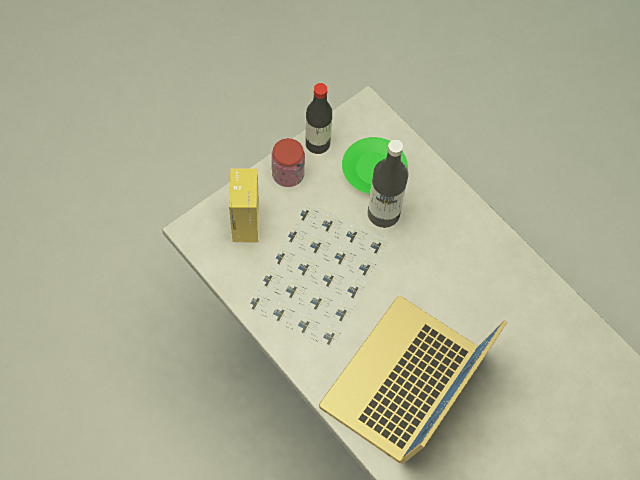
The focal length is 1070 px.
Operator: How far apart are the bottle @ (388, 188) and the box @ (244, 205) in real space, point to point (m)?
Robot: 0.31 m
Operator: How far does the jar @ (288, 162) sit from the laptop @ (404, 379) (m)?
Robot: 0.55 m
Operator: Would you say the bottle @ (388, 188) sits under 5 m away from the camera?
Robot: yes
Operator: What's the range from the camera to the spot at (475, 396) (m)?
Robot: 2.29 m
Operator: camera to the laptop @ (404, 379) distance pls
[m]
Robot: 2.29 m
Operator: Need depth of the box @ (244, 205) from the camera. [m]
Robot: 2.28 m
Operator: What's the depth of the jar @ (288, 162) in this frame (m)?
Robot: 2.40 m
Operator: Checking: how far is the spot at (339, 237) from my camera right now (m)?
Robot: 2.44 m
